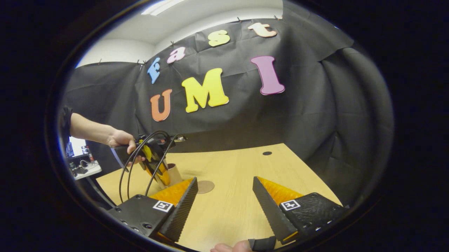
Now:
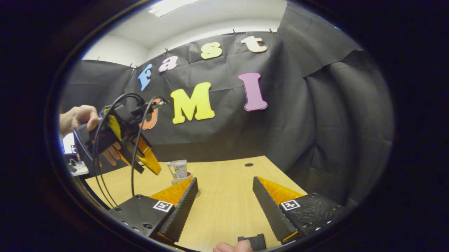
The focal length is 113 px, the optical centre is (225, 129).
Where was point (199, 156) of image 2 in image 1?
[214, 145]
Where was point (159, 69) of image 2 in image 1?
[167, 61]
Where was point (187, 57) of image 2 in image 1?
[194, 46]
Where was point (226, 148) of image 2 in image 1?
[243, 136]
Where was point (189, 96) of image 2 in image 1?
[201, 84]
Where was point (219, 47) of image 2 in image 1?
[226, 34]
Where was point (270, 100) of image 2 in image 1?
[287, 84]
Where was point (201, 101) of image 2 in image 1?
[214, 87]
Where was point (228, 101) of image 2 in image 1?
[242, 85]
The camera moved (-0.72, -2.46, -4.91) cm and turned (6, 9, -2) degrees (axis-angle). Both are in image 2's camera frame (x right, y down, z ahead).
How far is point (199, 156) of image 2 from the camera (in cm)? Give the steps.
Same point in image 1: (214, 145)
Lens distortion: too large to triangulate
Depth ≈ 82.6 cm
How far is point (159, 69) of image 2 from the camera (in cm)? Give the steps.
Same point in image 1: (167, 61)
Lens distortion: too large to triangulate
Depth ≈ 94.2 cm
